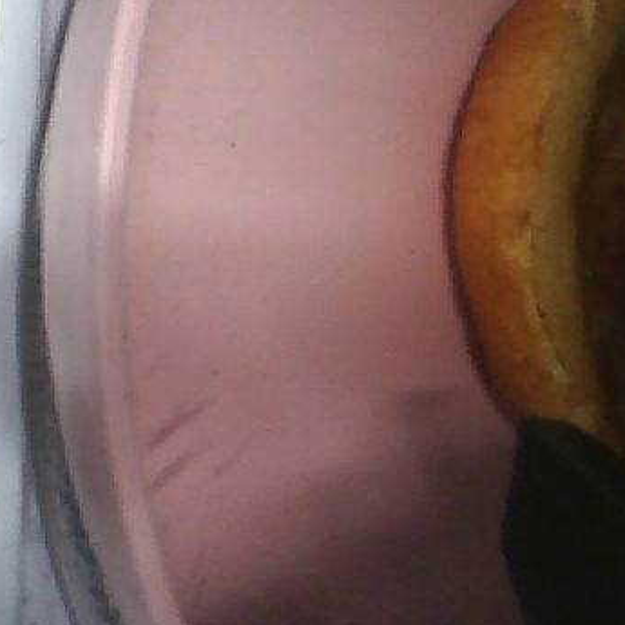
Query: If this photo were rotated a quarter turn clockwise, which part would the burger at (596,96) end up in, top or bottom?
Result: bottom
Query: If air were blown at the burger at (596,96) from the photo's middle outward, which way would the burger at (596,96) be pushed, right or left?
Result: right
